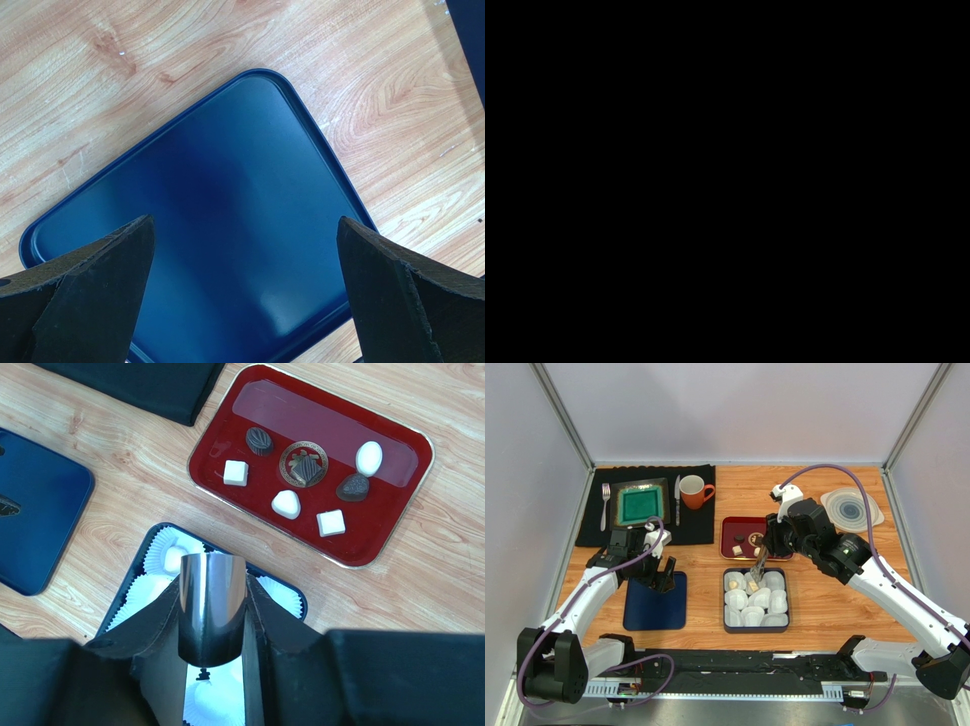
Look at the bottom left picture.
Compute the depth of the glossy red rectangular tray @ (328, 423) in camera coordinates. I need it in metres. 0.388
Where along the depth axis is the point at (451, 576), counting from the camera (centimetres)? 36.8
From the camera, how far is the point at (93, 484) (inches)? 16.0
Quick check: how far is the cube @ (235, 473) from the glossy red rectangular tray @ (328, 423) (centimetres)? 12.2
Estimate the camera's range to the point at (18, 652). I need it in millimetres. 32
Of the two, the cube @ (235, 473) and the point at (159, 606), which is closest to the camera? point at (159, 606)
